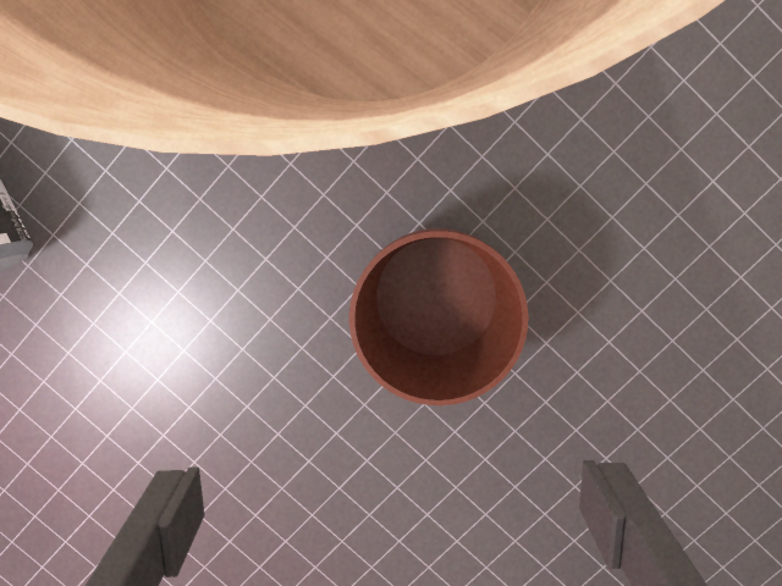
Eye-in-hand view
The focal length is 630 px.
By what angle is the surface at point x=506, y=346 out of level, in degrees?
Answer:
88
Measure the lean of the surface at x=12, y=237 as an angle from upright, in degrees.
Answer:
1
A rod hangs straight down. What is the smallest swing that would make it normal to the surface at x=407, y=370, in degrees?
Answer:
84
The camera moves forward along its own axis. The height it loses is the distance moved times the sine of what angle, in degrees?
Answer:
79
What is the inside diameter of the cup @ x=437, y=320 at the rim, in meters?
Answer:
0.065
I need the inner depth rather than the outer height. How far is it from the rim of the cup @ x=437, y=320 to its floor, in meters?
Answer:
0.049
